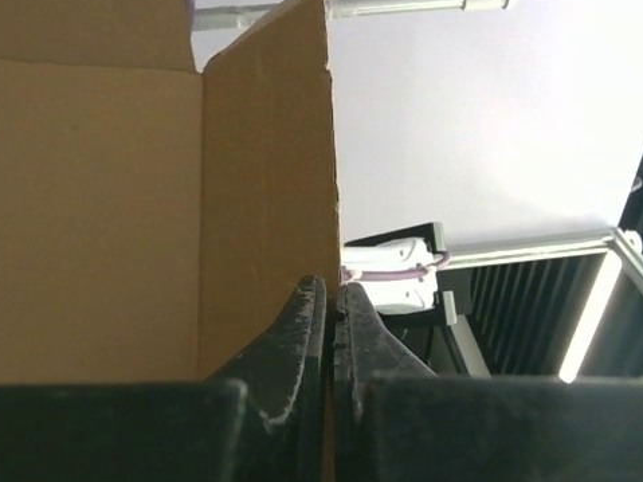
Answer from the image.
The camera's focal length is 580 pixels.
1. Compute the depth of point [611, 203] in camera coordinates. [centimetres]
Roughly 103.3 centimetres
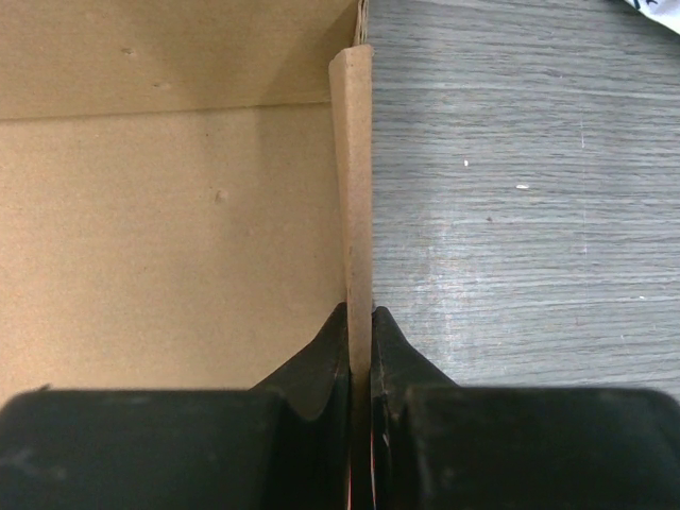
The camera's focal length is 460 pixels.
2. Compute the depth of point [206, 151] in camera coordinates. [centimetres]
Roughly 14.2 centimetres
